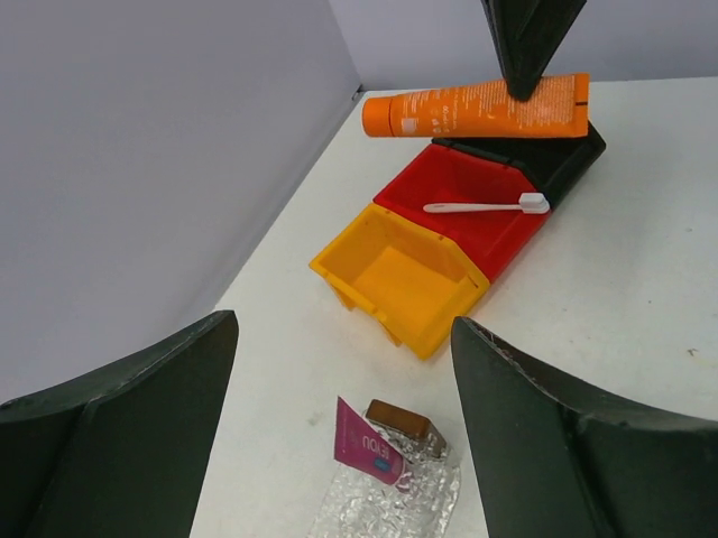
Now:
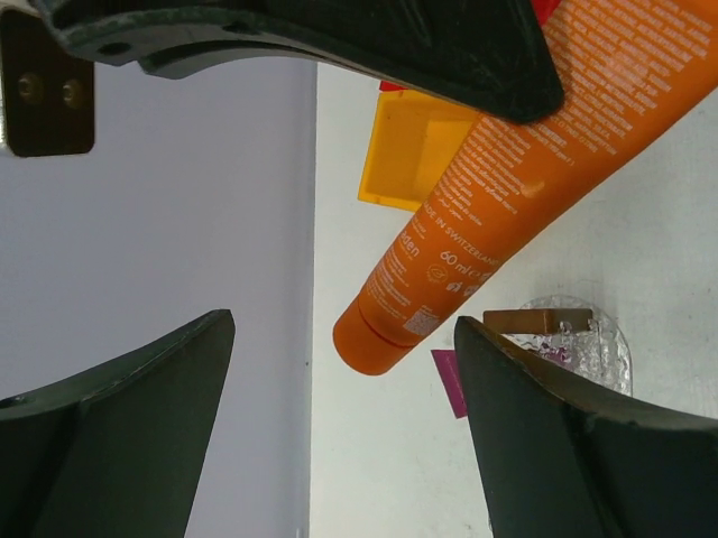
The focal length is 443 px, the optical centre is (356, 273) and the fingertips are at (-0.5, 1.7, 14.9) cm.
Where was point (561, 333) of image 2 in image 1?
[424, 445]
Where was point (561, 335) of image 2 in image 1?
[421, 449]
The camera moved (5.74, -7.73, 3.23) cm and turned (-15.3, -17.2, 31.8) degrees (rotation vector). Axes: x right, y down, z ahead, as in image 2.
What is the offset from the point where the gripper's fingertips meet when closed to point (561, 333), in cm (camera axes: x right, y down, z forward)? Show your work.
Same point in image 1: (424, 445)
Lens distortion: small
Corrected for the turn = (424, 445) rotated by (15.3, 17.2, -31.8) degrees = (614, 234)
Parallax in y = 234 − 333 = -99 px
Pixels from centre = 234 − 273 = -39 px
Depth = (focal length × move down − pixels from centre × move ahead) ÷ parallax = (443 × (-7.73) − (-39) × 3.23) ÷ (-99) = (-3424.39 − (-125.97)) ÷ (-99) = -3298.42 ÷ (-99) = 33.3 cm
Right of the camera = (x − centre x) × depth ÷ focal length = (561 − 356) × 33.3 ÷ 443 = 15.4 cm
Down from the camera = (y − centre y) × depth ÷ focal length = (333 − 273) × 33.3 ÷ 443 = 4.5 cm
Offset = (right, down, depth) − fingertips = (15.4, 4.5, 33.3) − (-0.5, 1.7, 14.9) = (15.9, 2.8, 18.4) cm
Would the fingertips close on that exact spot? no
